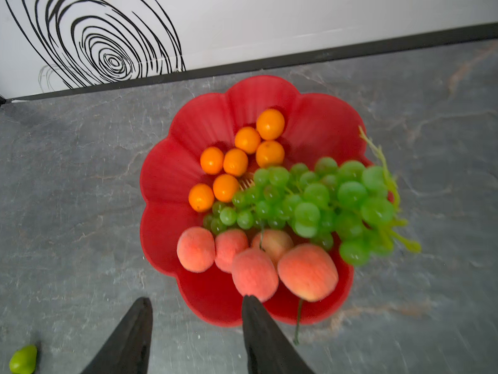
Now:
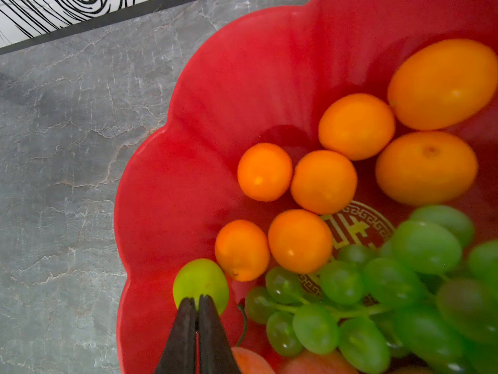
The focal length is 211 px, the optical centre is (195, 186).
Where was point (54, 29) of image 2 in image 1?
[89, 85]
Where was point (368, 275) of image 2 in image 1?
[247, 193]
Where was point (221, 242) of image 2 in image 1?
[191, 194]
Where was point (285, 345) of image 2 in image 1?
[218, 228]
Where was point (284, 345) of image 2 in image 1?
[217, 228]
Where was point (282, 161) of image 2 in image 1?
[219, 154]
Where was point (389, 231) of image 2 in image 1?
hidden
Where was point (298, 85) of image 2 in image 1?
[226, 123]
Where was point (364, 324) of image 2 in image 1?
[245, 211]
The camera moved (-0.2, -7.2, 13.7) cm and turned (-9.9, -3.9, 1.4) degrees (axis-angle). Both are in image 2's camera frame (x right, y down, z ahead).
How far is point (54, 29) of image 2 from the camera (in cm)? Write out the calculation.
Same point in image 1: (89, 85)
Lens distortion: small, but non-square pixels can throw off triangulation
Depth by eye ≈ 32.0 cm
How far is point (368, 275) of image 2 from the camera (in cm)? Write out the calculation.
Same point in image 1: (247, 193)
Lens distortion: small, but non-square pixels can throw off triangulation
Depth by eye ≈ 9.3 cm
